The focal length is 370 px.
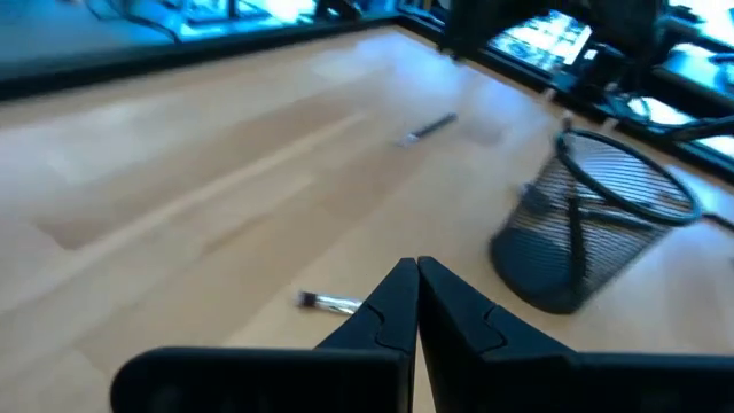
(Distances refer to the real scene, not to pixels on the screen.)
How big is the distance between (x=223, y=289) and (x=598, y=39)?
2.117ft

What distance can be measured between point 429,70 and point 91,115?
1.490 ft

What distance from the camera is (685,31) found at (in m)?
0.741

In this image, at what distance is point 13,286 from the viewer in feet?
0.566

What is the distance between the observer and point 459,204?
32.7cm

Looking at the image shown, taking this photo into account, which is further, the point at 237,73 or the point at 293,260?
the point at 237,73

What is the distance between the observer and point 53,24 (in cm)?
202.5

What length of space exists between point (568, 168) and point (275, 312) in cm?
18.8

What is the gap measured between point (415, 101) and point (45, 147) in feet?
1.218

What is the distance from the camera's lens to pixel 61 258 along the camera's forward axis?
0.618ft

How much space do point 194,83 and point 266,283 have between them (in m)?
0.243

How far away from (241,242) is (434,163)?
210 mm

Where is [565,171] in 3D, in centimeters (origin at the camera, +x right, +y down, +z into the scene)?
(11.9, -2.3, 22.5)

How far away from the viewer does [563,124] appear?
22.55 inches

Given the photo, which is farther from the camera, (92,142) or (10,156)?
(92,142)

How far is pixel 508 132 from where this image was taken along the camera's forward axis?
1.594 ft

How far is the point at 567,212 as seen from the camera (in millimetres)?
231

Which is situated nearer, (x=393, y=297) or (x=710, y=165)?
(x=393, y=297)

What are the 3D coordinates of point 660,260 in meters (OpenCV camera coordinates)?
(0.279, 0.049, 0.353)

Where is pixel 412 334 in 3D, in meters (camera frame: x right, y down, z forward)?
(0.007, 0.021, 0.063)

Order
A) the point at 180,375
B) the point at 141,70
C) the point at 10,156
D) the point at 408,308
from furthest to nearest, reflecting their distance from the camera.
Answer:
the point at 141,70, the point at 10,156, the point at 408,308, the point at 180,375

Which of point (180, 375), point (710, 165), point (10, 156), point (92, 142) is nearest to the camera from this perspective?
point (180, 375)

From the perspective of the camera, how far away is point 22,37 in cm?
184.4
